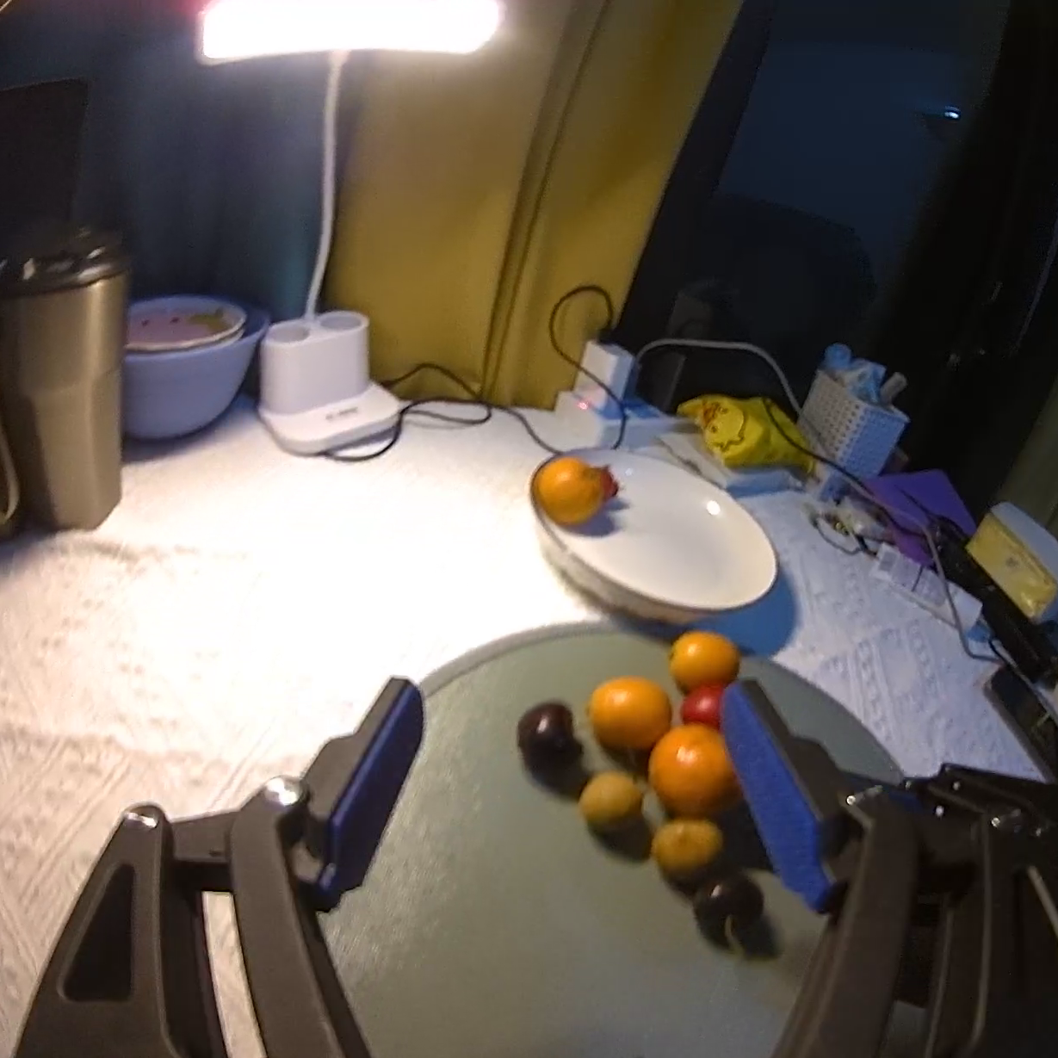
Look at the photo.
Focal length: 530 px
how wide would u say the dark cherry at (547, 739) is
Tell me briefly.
roughly 0.9 inches
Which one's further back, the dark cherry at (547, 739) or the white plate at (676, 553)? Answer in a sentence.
The white plate is more distant.
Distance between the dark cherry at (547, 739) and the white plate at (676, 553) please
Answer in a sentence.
My estimate is 7.9 inches.
